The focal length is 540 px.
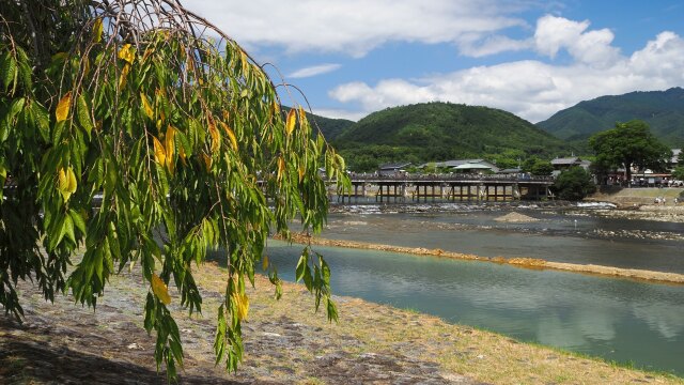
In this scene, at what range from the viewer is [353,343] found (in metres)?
11.6

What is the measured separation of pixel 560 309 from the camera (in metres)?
18.3

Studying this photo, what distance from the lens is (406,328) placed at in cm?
1352

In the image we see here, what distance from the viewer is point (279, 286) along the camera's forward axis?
14.8ft

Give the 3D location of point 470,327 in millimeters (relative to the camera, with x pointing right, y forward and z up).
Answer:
(3431, 14352, -3602)

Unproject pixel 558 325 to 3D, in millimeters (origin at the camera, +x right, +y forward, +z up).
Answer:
(6528, 16250, -4014)

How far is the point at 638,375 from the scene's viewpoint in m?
10.9

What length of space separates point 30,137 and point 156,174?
2.29 ft

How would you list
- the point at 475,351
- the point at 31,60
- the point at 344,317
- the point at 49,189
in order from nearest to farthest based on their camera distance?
the point at 49,189 → the point at 31,60 → the point at 475,351 → the point at 344,317

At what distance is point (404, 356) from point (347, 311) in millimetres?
4257

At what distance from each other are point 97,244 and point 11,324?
6968mm

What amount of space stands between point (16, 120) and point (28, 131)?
3.9 inches

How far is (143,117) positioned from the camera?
3078 millimetres

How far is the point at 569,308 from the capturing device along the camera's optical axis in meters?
18.5

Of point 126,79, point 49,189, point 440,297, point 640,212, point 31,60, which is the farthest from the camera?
point 640,212

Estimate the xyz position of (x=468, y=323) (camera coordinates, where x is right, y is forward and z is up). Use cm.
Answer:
(378, 1606, -390)

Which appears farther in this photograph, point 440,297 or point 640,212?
point 640,212

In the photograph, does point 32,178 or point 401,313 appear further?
point 401,313

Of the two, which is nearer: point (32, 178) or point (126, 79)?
point (126, 79)

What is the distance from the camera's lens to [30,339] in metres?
7.70

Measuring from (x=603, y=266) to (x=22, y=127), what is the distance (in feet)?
92.4

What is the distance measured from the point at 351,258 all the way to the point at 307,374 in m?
20.2

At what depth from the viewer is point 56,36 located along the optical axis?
500 centimetres
